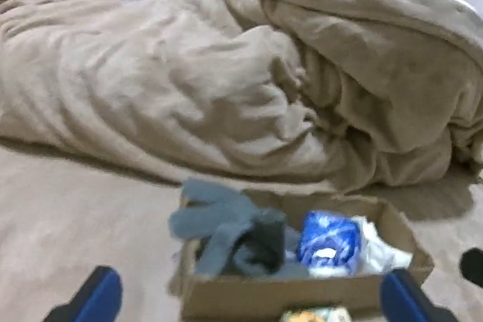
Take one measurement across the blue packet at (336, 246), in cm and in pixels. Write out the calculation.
Actual size ≈ 6.1 cm
Endpoints: (300, 240), (360, 250)
Size in pixels = sqrt((360 - 300)^2 + (250 - 240)^2) = 61 px
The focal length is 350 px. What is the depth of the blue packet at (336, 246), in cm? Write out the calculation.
Distance = focal length * actual size / size in pixels = 350 * 6.1 / 61 = 35.0 cm
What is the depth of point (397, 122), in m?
0.476
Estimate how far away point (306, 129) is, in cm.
48.5
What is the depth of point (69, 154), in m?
0.468
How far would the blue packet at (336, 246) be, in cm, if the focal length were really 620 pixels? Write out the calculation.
Distance = focal length * actual size / size in pixels = 620 * 6.1 / 61 = 62.0 cm
